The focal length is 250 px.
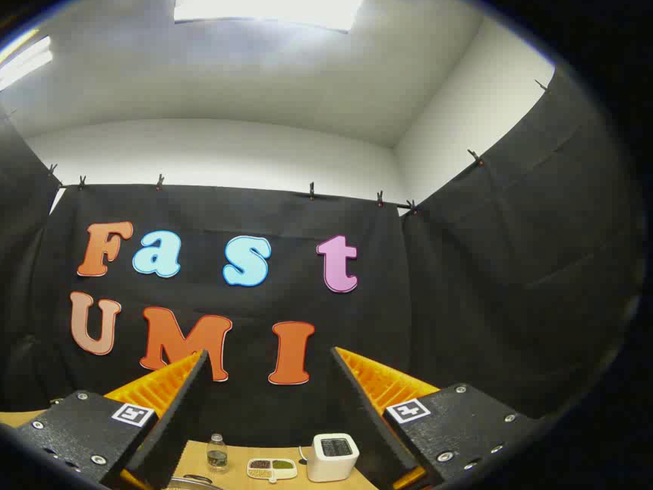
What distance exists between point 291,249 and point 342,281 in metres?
0.269

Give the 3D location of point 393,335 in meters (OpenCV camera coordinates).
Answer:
(0.317, 0.432, 1.016)

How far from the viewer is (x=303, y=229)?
1.122 meters

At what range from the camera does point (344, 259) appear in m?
1.114

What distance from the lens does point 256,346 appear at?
823mm

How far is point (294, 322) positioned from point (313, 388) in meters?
0.316

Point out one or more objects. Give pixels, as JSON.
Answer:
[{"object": "divided dish", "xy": [272, 467]}, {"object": "small clear bottle", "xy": [217, 453]}]

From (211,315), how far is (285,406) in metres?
0.496

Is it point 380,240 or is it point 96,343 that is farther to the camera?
point 380,240

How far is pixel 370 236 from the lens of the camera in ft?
4.068

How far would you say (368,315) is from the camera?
3.398 feet

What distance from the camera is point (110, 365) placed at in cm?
54.7

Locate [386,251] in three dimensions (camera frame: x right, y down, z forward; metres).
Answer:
(0.293, 0.032, 1.201)

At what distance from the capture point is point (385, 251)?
1201 mm

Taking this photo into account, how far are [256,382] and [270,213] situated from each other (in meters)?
0.813

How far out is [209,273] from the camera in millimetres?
889

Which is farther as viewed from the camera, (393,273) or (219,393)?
(393,273)
